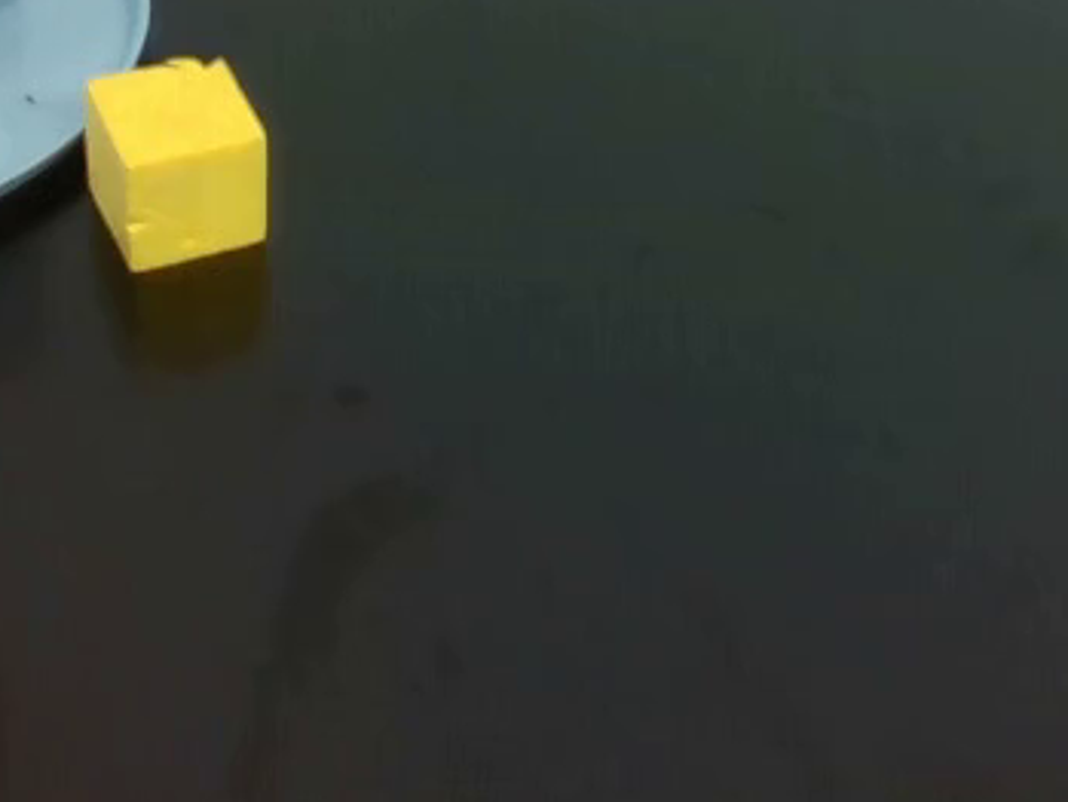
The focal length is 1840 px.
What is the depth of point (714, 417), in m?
0.332
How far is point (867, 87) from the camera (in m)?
0.414
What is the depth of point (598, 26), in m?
0.419
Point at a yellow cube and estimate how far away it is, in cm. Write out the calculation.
Position in the image: (179, 166)
Endpoints: (155, 66), (201, 259)
Apparent size = √((201 − 155)² + (259 − 66)²) = 198 px
True size ≈ 3.8 cm
Distance from the camera = focal length × true size ÷ apparent size = 1840 × 3.8 ÷ 198 = 35.3 cm
